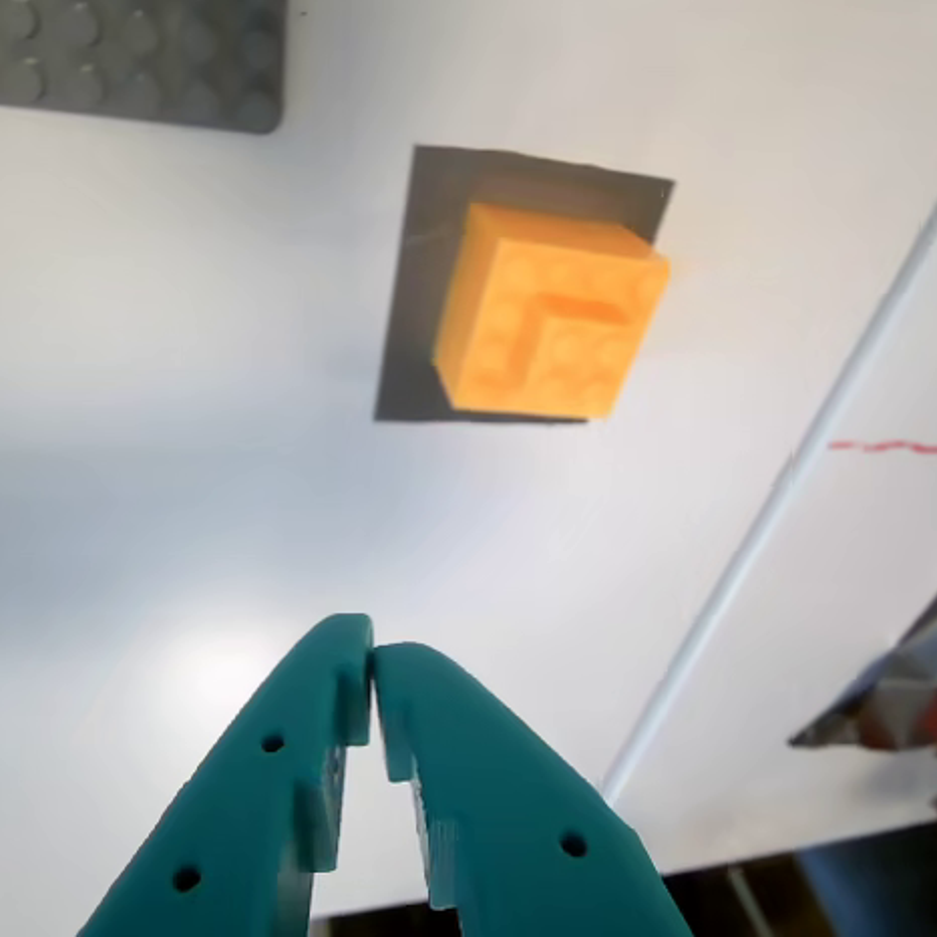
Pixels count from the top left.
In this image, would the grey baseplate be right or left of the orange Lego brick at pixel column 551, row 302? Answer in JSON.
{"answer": "left"}

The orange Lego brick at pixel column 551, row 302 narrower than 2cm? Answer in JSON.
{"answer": false}

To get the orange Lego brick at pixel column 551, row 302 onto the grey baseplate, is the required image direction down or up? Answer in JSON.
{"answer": "up"}

